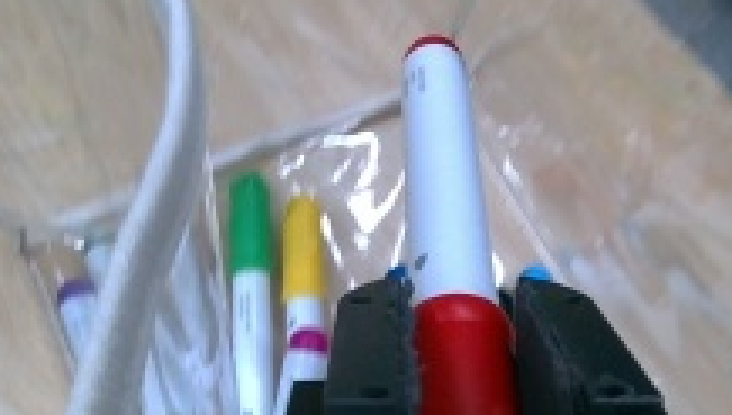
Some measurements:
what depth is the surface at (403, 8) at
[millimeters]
~375 mm

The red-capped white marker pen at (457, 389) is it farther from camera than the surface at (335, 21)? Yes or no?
No

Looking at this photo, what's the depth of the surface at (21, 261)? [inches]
~11.5 in

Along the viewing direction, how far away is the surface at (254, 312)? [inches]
~10.7 in

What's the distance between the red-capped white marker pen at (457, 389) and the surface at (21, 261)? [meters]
~0.251 m

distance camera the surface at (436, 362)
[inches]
~3.7 in

